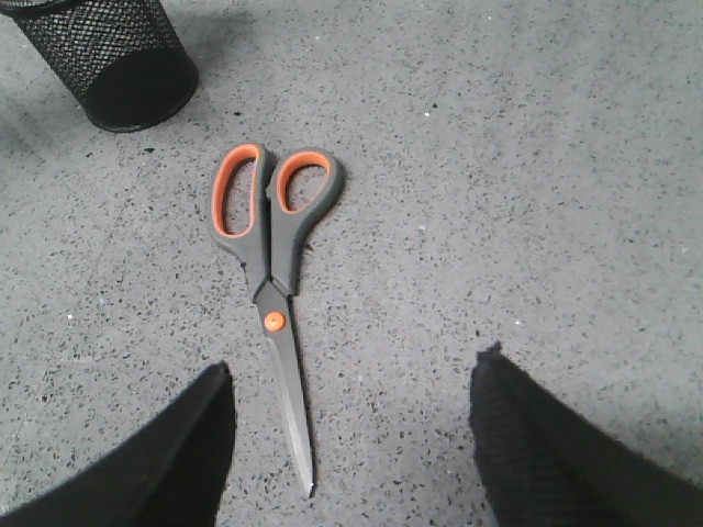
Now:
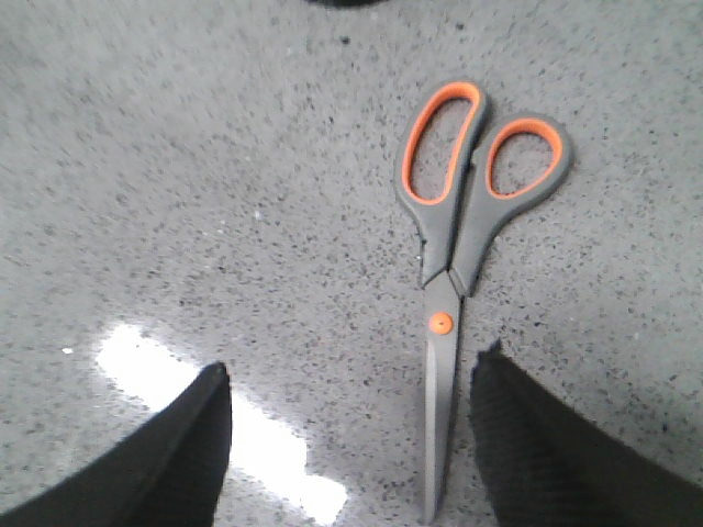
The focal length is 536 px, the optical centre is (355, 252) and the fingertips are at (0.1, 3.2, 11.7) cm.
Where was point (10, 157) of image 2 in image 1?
out of view
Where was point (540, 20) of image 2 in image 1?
[296, 91]
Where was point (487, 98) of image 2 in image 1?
[267, 151]
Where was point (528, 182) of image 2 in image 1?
[314, 196]
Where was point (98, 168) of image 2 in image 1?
out of view
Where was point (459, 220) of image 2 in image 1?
[270, 241]
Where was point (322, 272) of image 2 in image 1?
[168, 325]
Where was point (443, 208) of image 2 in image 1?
[252, 234]
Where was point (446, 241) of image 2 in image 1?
[261, 258]
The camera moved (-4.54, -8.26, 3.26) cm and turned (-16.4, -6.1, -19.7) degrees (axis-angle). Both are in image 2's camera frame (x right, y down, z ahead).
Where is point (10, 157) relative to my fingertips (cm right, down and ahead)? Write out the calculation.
Same point in image 1: out of view, so can't triangulate
Depth by eye ~ 29.1 cm
Right of the camera ~ -18.5 cm
Down from the camera ~ -5.1 cm
From the fingertips = (right, down, depth) - fingertips = (-18.5, -5.1, 29.1) - (0.1, 3.2, 11.7) = (-18.6, -8.3, 17.4) cm
Between the fingers? no
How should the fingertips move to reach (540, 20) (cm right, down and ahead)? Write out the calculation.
Same point in image 1: (296, 91)
Lens distortion: small
Without the rotation = (296, 91) rotated by (16.4, 6.1, 19.7) degrees = (443, -97)
Parallax in y = -97 - 20 = -117 px
Pixels from centre = -97 - 252 = -349 px
Depth = (focal length * move down - pixels from centre * move ahead) / parallax = (536 * (-8.26) - (-349) * 3.26) / (-117) = (-4427.36 - (-1137.74)) / (-117) = -3289.62 / (-117) = 28.1 cm
Right of the camera ~ 9.6 cm
Down from the camera ~ -12.0 cm
From the fingertips = (right, down, depth) - fingertips = (9.6, -12.0, 28.1) - (0.1, 3.2, 11.7) = (9.5, -15.2, 16.4) cm
Between the fingers? no
